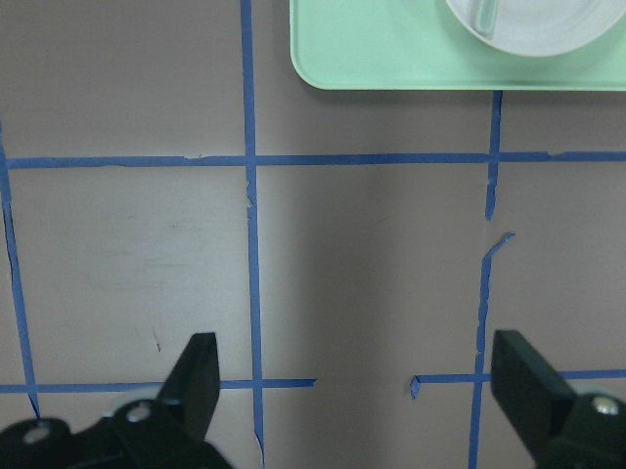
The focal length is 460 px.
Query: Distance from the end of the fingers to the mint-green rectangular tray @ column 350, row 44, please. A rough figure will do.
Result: roughly 34 cm
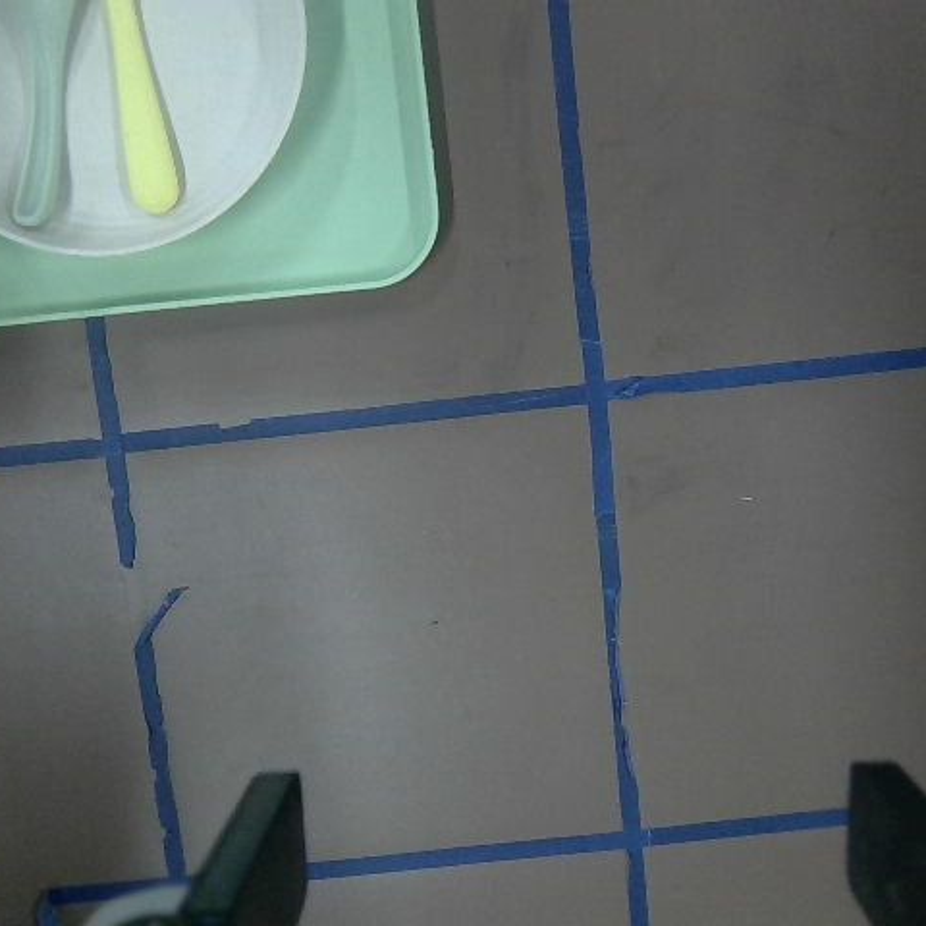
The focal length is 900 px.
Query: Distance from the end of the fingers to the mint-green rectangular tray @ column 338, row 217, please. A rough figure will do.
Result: roughly 34 cm
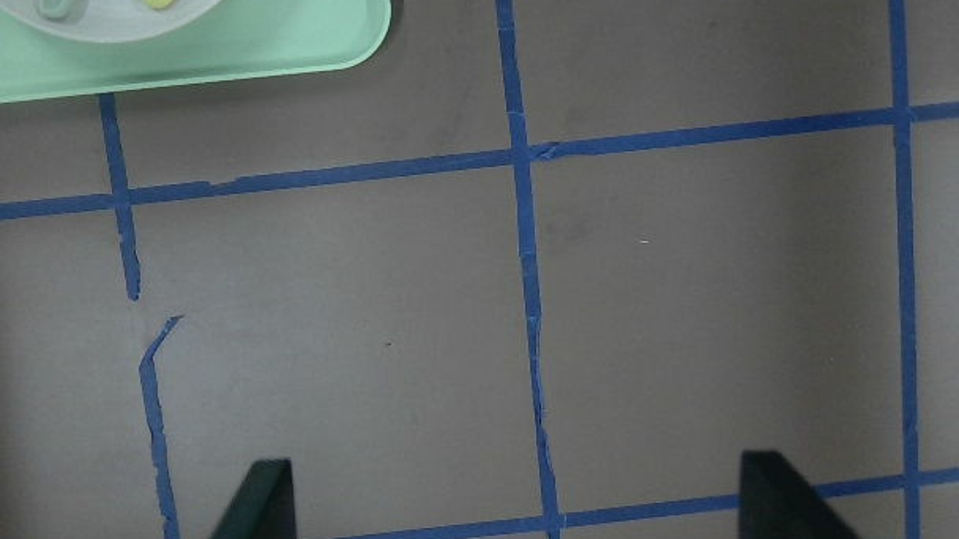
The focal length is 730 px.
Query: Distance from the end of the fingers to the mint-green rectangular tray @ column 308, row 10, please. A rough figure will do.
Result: roughly 34 cm
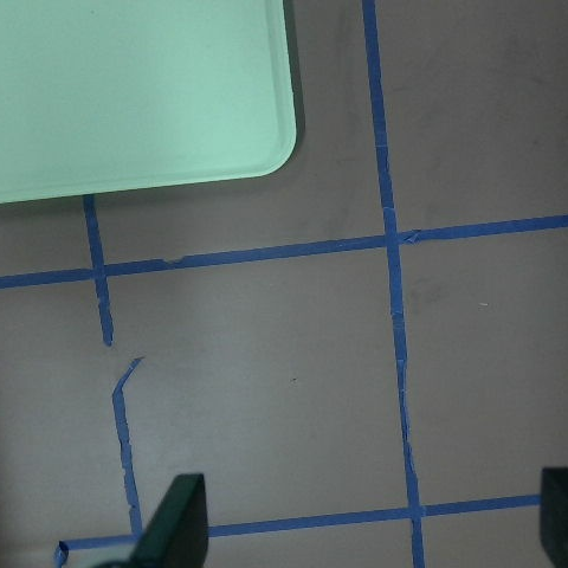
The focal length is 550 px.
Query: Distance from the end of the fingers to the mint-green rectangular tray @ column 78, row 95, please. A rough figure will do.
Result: roughly 41 cm
